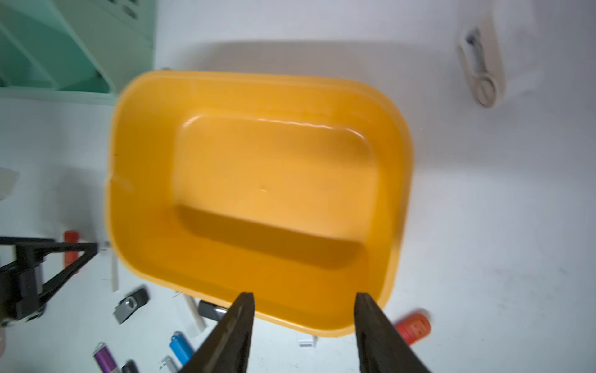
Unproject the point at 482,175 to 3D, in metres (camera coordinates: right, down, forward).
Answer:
(0.153, -0.008, 0.172)

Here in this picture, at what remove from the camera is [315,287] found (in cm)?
18.1

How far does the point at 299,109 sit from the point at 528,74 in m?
0.160

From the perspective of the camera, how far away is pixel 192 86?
179mm

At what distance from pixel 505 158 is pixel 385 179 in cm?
9.3

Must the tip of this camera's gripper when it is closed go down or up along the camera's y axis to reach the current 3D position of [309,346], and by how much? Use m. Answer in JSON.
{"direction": "down", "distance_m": 0.103}

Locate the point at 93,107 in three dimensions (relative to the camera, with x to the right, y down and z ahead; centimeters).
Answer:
(-25.9, -9.3, 26.5)

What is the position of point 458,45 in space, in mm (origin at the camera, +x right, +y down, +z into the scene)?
(133, -107, 171)

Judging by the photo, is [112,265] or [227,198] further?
[112,265]

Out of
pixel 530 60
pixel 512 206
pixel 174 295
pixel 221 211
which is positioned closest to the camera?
pixel 530 60

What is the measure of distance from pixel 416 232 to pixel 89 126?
1.306 ft

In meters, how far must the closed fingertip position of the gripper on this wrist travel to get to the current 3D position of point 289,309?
0.072

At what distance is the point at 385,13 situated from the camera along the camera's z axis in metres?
0.183

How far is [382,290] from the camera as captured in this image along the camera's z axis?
0.456 ft

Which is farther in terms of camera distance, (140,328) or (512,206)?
(140,328)

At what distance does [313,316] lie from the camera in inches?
5.99

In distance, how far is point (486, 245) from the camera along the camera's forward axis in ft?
0.571

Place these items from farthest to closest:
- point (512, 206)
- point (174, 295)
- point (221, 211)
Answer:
point (174, 295) → point (221, 211) → point (512, 206)

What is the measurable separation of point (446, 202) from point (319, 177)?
111mm

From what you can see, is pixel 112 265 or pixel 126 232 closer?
pixel 126 232

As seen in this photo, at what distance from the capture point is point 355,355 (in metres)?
0.205

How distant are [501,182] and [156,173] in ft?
1.053

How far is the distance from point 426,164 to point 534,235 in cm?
9.5

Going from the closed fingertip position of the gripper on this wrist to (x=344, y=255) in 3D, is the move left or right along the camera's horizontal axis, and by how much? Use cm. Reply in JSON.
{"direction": "right", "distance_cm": 4.5}

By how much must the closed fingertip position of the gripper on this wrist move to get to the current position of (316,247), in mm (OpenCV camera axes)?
(18, 6, 110)

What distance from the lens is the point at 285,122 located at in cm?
20.6

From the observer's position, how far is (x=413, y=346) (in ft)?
0.630
